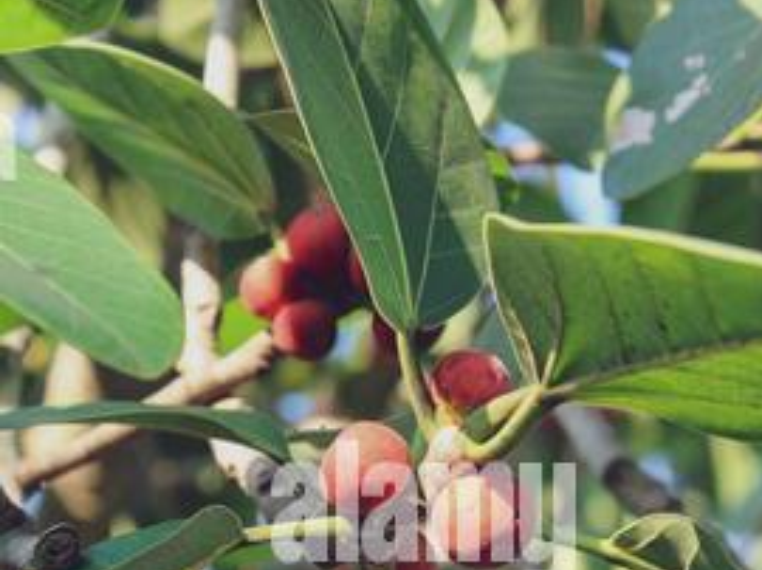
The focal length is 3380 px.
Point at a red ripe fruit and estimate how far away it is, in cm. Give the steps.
Pixel: (484, 520)
Edges: (433, 540), (531, 500)
Size in pixels = sqrt((531 - 433)**2 + (540 - 500)**2) = 106 px
Real size ~ 1.8 cm
Distance = focal length * real size / size in pixels = 3380 * 1.8 / 106 = 57.4 cm
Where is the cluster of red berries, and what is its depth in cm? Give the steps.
Pixel: (450, 503)
Edges: (433, 373), (461, 562)
Size in pixels = sqrt((461 - 433)**2 + (562 - 373)**2) = 191 px
Real size ~ 3.3 cm
Distance = focal length * real size / size in pixels = 3380 * 3.3 / 191 = 58.4 cm
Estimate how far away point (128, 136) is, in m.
0.74
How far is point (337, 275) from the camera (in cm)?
71.4
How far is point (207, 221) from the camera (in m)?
0.76
